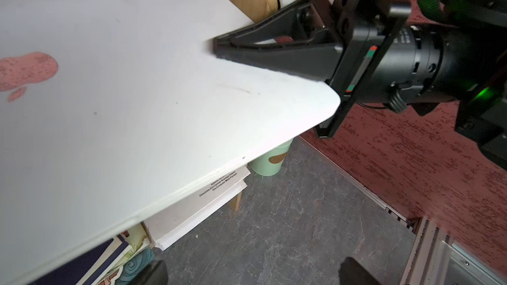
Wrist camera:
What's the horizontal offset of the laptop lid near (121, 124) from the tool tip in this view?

left 2.9 inches

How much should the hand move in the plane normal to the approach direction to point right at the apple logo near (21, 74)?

left 5.4 inches; up 2.9 inches

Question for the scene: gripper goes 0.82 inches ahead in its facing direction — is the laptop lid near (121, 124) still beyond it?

yes

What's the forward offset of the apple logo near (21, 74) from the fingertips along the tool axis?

2.6 inches

